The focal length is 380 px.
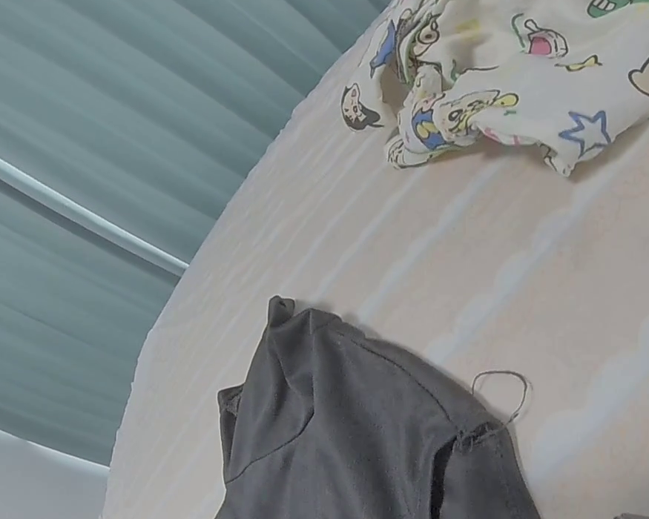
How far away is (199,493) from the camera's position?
0.360 meters

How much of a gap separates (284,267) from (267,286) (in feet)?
0.118

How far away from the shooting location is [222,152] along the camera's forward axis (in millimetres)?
1536

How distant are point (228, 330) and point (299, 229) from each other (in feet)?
0.560

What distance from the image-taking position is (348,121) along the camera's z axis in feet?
1.164

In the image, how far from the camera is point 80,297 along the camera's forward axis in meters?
1.735

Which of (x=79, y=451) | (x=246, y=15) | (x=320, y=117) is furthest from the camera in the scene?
(x=79, y=451)

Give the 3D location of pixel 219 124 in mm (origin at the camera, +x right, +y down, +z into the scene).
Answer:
(-410, -515, 1491)

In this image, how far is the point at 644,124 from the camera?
0.145 meters

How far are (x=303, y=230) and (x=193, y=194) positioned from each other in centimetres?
126.7

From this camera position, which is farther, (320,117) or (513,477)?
(320,117)

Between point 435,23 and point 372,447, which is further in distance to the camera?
point 435,23

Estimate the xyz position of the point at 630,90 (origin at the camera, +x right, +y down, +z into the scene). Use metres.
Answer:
(0.131, -0.085, 0.135)

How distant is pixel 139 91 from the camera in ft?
4.587

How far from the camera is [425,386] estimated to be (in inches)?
6.61

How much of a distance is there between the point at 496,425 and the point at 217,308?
57.0cm

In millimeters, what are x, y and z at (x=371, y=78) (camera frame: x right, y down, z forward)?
(33, -149, 308)

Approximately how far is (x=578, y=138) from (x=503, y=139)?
3.9 centimetres

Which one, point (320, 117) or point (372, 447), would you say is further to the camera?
point (320, 117)

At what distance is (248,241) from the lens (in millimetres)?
698

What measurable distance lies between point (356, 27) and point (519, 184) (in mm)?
1449

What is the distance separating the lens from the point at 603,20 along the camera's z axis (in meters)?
0.166

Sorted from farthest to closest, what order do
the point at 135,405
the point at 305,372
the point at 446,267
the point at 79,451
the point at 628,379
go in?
1. the point at 79,451
2. the point at 135,405
3. the point at 305,372
4. the point at 446,267
5. the point at 628,379
